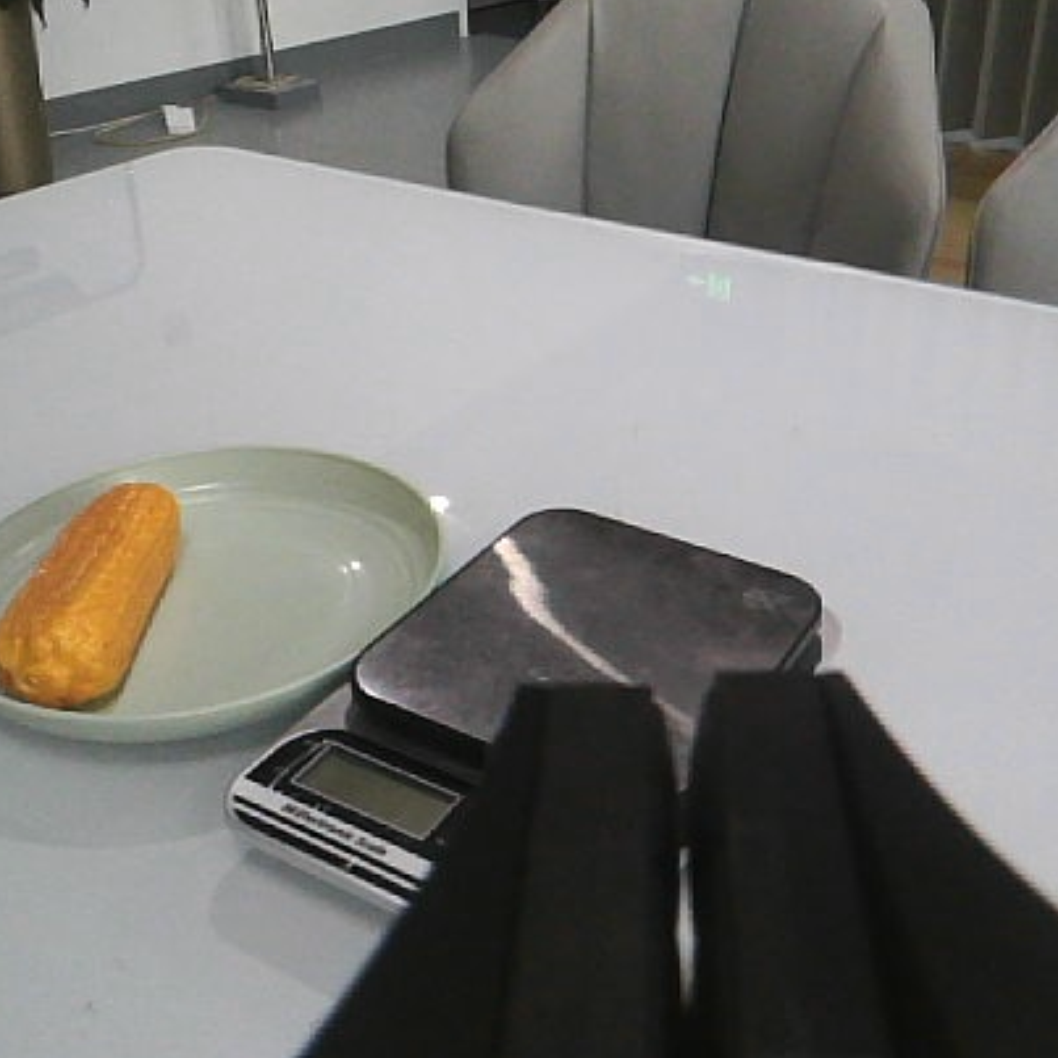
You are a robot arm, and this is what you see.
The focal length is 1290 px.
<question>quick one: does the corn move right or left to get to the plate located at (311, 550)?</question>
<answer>right</answer>
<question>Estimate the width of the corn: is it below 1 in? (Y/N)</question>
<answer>N</answer>
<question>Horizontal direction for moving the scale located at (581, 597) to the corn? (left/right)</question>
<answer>left</answer>
